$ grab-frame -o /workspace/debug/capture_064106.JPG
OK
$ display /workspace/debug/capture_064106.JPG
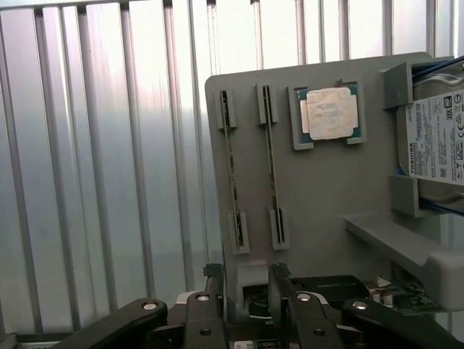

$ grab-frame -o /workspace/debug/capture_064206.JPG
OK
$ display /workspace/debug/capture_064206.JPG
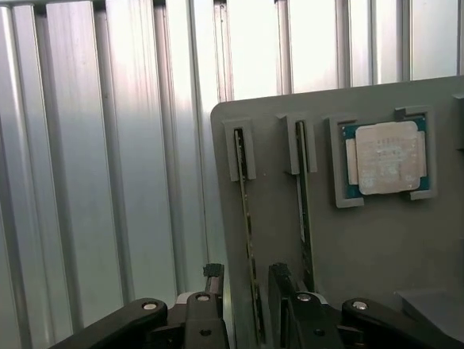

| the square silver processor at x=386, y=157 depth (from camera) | 19.1 cm |
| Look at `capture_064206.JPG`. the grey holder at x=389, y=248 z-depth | 21.0 cm |
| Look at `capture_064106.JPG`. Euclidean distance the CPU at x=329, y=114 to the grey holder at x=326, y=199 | 7.8 cm |
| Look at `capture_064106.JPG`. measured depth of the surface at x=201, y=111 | 29.5 cm |
